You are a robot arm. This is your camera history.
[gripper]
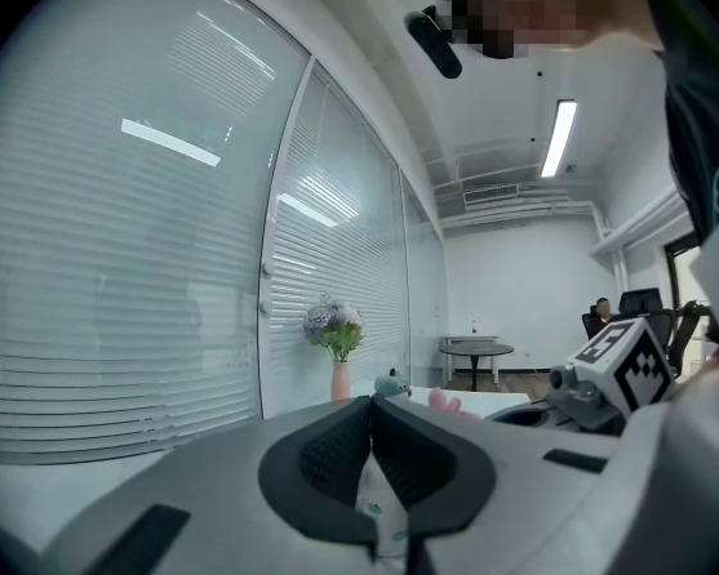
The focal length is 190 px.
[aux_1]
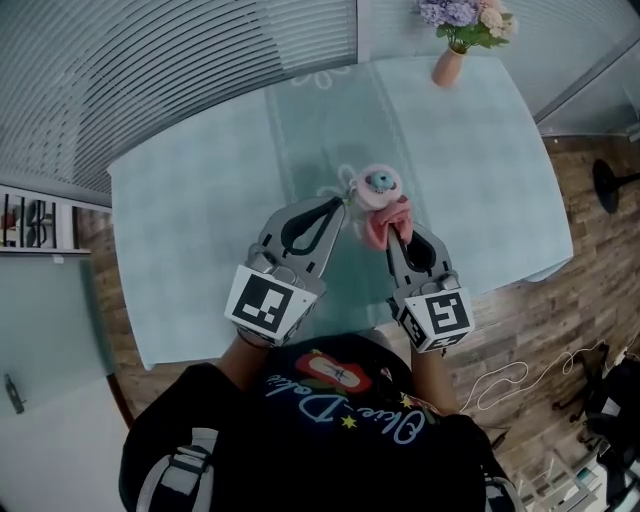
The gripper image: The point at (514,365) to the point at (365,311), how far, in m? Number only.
3.15
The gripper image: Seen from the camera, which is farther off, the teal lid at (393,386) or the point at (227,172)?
point at (227,172)
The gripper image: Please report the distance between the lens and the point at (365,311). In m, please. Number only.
0.88
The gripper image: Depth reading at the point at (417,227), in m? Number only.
1.88
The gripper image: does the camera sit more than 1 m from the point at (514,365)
yes
